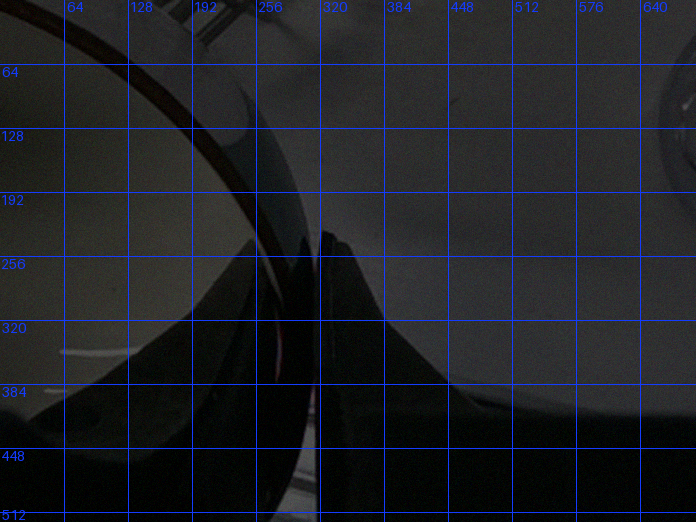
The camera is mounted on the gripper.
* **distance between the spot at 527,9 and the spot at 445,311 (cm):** 13
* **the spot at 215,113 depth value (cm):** 12
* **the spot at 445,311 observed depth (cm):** 36
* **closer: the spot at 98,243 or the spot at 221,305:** spot at 221,305
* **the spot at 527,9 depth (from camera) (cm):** 34
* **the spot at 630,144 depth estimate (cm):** 34
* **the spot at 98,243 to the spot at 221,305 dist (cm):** 7
